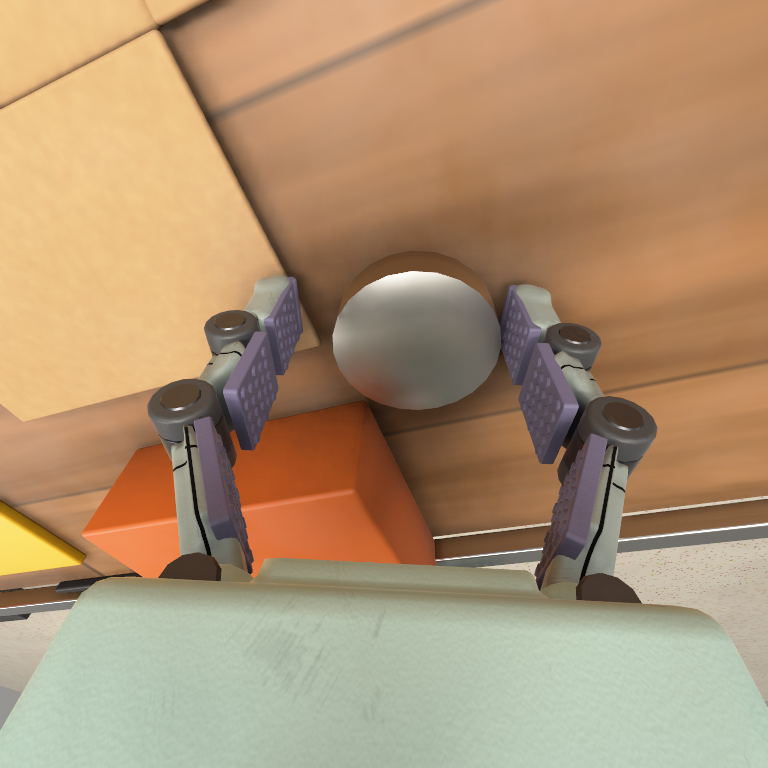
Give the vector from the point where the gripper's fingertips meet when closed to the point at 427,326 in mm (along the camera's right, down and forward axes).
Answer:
(9, -1, 0)

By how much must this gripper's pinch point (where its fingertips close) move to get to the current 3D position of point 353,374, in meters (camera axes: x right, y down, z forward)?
(-0.017, 0.015, 0.017)

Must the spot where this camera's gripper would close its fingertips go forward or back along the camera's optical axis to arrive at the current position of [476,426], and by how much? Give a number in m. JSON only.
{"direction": "forward", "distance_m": 0.055}

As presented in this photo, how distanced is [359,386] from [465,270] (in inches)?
2.27

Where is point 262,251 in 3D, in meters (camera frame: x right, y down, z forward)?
(-0.040, -0.044, 0.137)

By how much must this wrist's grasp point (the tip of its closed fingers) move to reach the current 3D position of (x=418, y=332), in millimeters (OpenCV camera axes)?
(6, 1, 2)

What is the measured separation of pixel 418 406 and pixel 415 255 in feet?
0.19

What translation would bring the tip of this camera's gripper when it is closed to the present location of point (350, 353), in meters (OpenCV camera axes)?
(-0.017, 0.008, 0.010)

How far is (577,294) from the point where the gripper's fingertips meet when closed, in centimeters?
6.6

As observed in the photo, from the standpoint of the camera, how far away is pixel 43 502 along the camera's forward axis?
258 mm

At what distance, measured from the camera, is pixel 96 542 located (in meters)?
0.18

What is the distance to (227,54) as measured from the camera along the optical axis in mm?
109

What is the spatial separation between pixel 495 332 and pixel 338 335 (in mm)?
54

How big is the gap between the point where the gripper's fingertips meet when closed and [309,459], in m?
0.07

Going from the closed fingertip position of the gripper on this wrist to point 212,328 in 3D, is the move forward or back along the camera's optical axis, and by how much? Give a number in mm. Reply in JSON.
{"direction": "back", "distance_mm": 24}

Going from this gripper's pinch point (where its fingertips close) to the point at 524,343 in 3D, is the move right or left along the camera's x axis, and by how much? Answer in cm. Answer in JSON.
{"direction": "right", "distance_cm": 3.7}

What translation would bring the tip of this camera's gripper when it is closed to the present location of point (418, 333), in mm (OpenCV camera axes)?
(6, 1, 2)

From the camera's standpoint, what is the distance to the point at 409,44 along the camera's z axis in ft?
0.35

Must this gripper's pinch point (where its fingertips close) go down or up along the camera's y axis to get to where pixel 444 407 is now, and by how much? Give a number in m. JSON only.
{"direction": "down", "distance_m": 0.029}

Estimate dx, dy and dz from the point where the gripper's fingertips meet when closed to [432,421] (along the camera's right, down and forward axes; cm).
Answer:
(1.7, 3.6, 5.5)
